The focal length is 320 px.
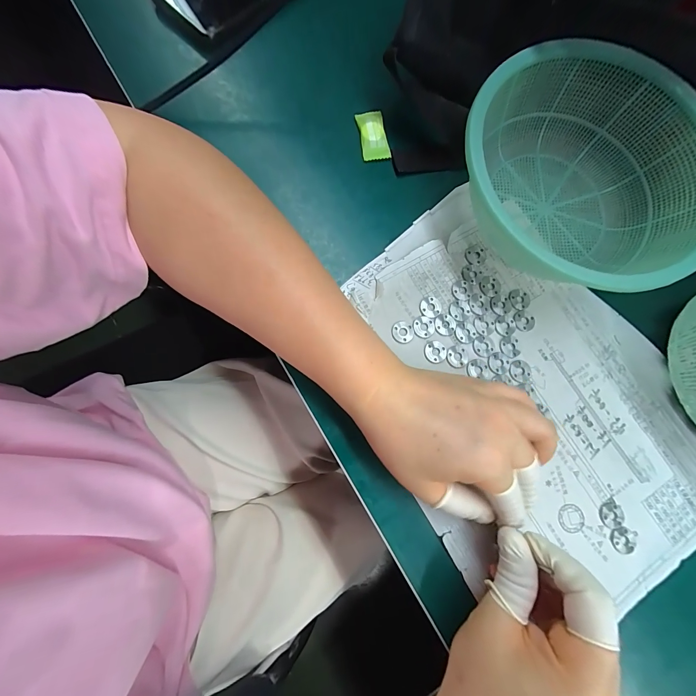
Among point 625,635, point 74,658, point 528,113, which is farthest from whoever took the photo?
point 528,113

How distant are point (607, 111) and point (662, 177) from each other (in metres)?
0.07

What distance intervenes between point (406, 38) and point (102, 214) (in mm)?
235

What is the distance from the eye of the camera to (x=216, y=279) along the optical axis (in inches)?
7.48

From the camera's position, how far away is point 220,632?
13.55 inches

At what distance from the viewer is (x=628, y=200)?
273mm

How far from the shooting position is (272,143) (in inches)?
11.02

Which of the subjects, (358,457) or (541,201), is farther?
(541,201)

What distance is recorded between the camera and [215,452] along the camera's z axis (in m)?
0.39

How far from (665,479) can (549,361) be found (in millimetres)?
118

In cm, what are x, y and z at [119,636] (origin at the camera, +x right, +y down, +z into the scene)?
(-15.9, 20.1, 22.0)

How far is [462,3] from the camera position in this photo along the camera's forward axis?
0.767 ft

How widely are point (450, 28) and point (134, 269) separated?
291 millimetres

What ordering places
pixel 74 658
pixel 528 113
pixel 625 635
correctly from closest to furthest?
pixel 74 658
pixel 625 635
pixel 528 113

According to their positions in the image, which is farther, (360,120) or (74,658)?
(360,120)

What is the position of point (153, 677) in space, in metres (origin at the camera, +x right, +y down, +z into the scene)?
(-0.182, 0.309, 0.296)

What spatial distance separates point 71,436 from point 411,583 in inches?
9.92

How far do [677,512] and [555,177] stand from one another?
0.934ft

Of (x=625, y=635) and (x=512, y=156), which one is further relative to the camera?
(x=512, y=156)

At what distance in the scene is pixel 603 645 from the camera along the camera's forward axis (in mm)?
146

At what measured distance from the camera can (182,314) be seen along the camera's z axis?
0.55 metres

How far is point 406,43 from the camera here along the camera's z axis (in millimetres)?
228

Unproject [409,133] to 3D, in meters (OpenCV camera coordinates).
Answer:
(0.052, -0.182, 0.268)
